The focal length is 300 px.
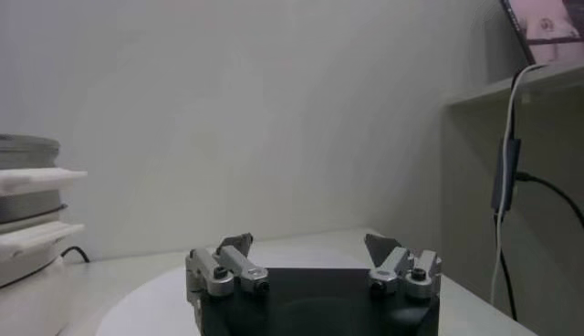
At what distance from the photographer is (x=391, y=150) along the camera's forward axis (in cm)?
68.3

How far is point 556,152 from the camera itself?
0.704 m

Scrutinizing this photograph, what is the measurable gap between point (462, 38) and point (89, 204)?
0.894m

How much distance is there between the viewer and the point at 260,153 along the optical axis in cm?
65.5

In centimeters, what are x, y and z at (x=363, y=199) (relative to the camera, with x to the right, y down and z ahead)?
(15.4, 6.3, 68.3)

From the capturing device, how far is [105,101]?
62.9 centimetres

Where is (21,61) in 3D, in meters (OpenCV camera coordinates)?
(-0.558, -0.223, 0.612)

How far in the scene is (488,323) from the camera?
0.970 feet

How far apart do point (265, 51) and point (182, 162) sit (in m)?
0.293

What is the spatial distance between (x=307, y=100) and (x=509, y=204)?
421mm

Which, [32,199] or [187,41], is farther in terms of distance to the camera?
[187,41]

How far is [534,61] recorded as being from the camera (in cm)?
62.9

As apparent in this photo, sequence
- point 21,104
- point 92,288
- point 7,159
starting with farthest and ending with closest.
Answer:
1. point 21,104
2. point 92,288
3. point 7,159

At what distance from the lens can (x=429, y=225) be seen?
2.301 ft

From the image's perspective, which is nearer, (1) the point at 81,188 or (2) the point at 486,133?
(1) the point at 81,188

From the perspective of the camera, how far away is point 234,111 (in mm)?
646

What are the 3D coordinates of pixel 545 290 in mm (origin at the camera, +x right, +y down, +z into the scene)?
(603, 287, 724)

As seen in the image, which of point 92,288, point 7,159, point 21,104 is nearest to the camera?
point 7,159

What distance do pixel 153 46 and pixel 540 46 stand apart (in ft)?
2.686

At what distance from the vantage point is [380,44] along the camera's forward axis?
2.187 ft

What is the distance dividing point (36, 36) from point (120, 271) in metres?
0.502

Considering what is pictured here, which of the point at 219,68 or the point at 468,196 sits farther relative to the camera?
the point at 468,196

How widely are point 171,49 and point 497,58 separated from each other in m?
0.735
